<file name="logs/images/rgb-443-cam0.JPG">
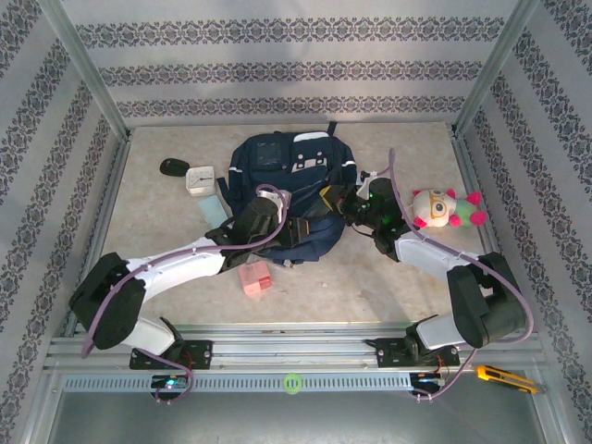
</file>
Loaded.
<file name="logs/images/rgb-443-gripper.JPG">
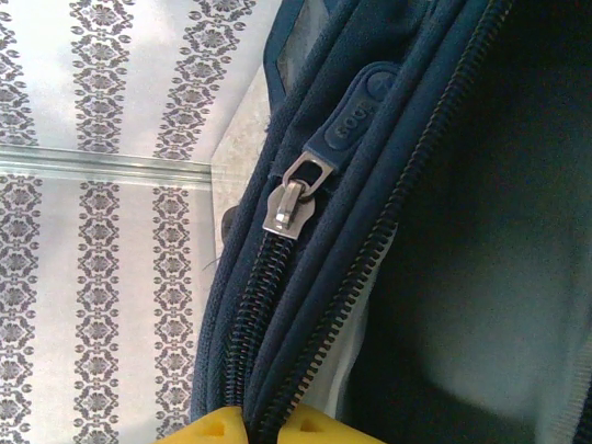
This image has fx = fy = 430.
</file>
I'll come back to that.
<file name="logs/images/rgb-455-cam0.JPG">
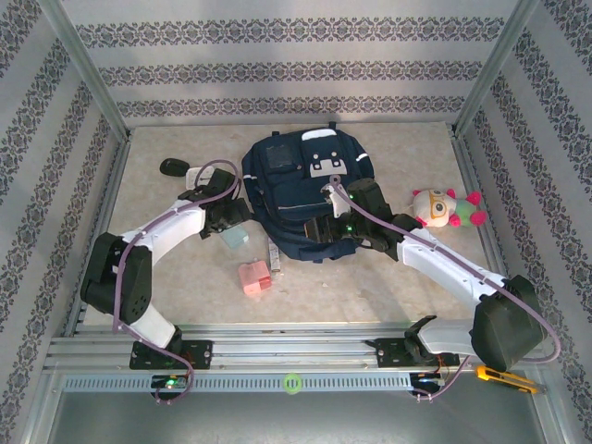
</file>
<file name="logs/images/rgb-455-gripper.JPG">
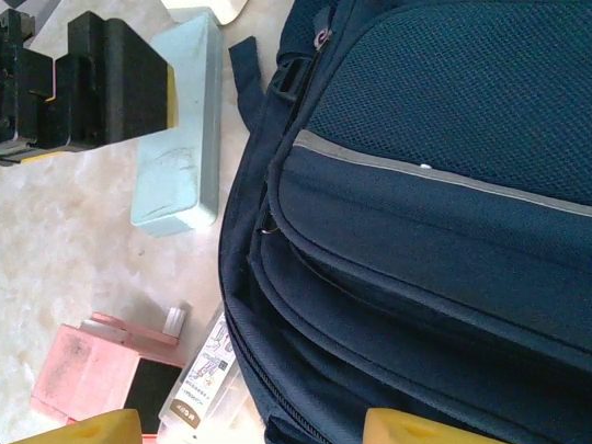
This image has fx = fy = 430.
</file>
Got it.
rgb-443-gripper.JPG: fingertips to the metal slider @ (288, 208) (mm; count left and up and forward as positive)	(-7, +44, +17)
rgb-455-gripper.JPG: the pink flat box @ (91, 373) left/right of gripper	left
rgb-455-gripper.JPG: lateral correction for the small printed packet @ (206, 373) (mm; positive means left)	+27
